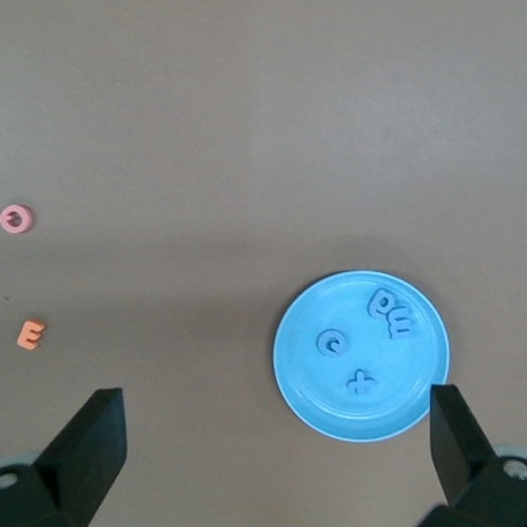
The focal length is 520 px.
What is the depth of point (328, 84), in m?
0.59
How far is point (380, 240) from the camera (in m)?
0.60
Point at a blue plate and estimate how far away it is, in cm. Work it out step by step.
Location: (360, 351)
Edges: (317, 429), (403, 281)
Apparent size = √((403 - 317)² + (429 - 281)²) = 171 px
Physical size ≈ 19.6 cm
Depth = focal length × physical size / apparent size = 520 × 19.6 / 171 = 59.6 cm
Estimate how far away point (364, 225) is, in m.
0.60
